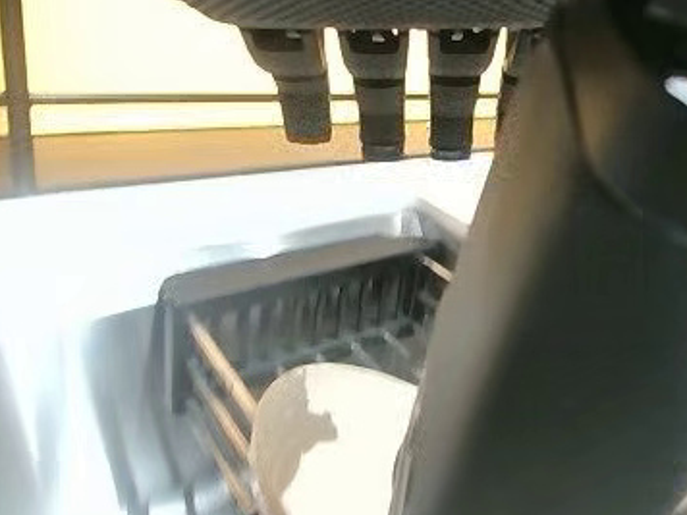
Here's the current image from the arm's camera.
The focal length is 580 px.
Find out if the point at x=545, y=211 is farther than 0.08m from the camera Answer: Nope.
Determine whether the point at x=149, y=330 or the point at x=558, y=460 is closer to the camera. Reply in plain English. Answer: That's the point at x=558, y=460.
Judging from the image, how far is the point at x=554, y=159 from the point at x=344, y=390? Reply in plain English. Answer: The distance is about 0.274m.
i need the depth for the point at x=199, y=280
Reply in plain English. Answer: It's about 0.399m away.
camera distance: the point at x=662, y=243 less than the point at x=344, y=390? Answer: Yep.
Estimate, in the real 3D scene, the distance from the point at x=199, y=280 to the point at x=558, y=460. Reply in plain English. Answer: Straight line: 0.355m.
